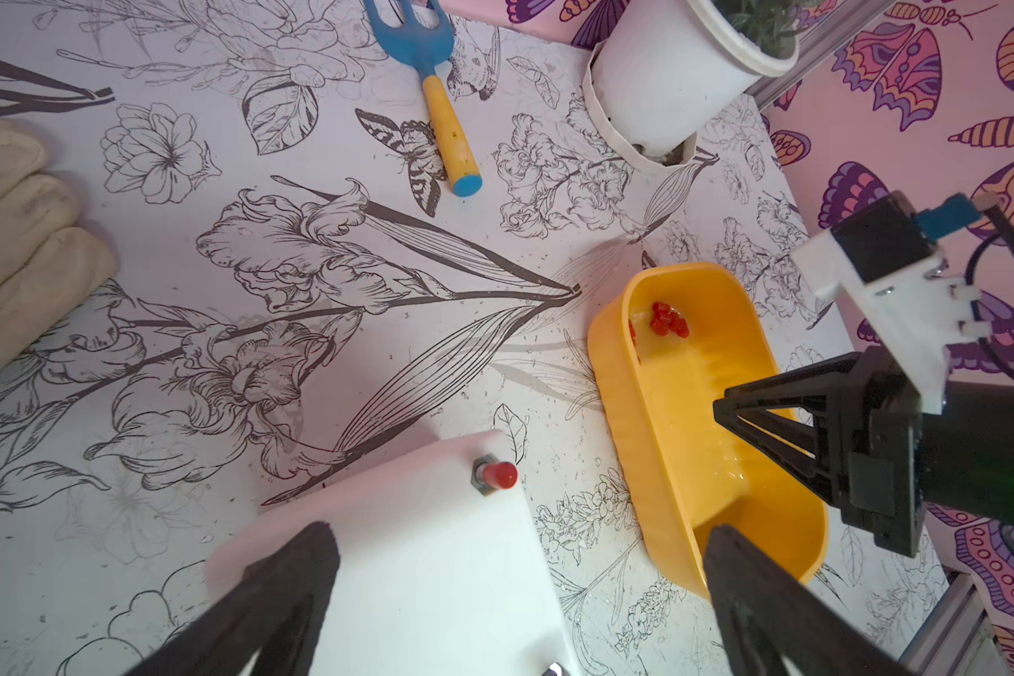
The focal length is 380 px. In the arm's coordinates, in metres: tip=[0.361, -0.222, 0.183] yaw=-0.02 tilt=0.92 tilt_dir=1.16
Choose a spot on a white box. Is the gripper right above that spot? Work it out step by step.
White box: pixel (421, 556)
Spot straight below the gripper: (452, 525)
Gap right in the picture: about -0.011 m
Gap up in the picture: about -0.009 m
Picture right, in the arm's axes = (cos(yaw), sin(yaw)) = (cos(-0.02), sin(-0.02)) = (1.000, -0.020)
Picture up, in the arm's axes = (-sin(yaw), cos(yaw)) = (0.020, 1.000)
Move = gap right * picture right + gap up * picture up = -0.011 * (1.000, -0.020) + (-0.009) * (0.020, 1.000) = (-0.011, -0.009) m
Target = tip + move = (0.361, -0.222) + (-0.011, -0.009) = (0.350, -0.231) m
Distance to move = sqrt((-0.011)^2 + (-0.009)^2) = 0.014 m
Lined up (within 0.02 m)? 0.014 < 0.02, so yes
